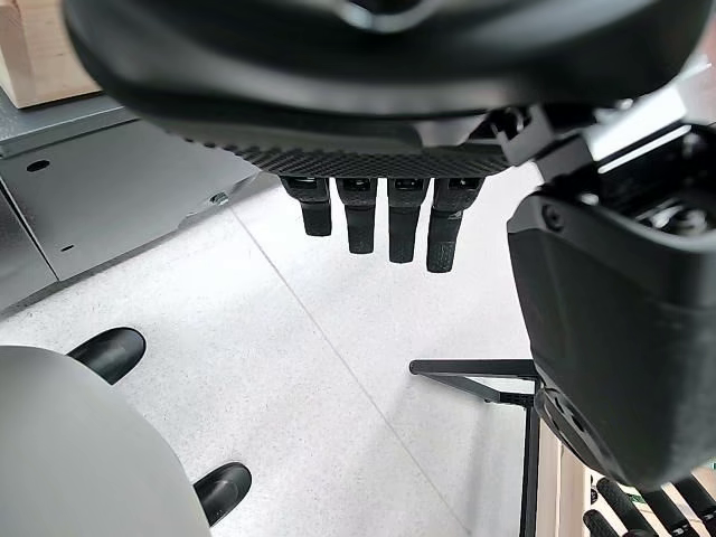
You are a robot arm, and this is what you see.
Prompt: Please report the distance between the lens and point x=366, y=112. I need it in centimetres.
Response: 5.1 centimetres.

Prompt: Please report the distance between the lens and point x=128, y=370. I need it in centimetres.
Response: 47.6 centimetres.

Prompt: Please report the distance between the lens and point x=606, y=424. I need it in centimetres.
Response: 7.3 centimetres.

